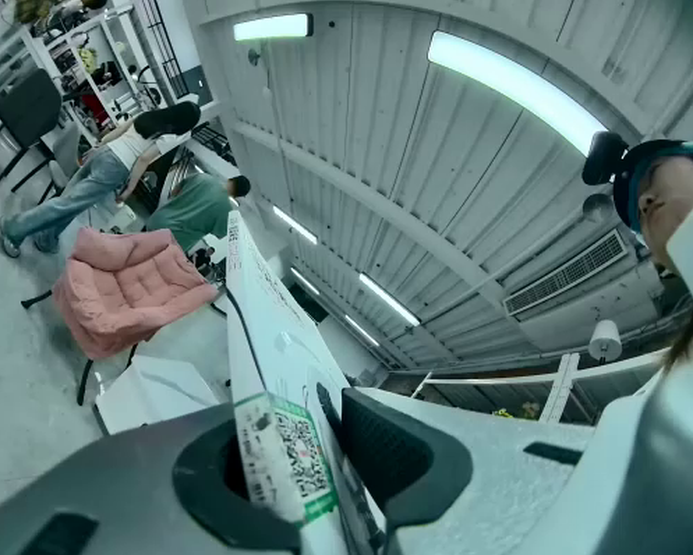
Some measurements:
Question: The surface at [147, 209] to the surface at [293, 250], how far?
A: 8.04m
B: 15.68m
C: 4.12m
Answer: C

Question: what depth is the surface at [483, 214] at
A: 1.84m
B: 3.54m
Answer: A

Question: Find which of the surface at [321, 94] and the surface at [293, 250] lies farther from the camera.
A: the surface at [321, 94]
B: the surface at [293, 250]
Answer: B

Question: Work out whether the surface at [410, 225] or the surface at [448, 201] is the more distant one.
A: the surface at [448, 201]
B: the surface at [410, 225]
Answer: B

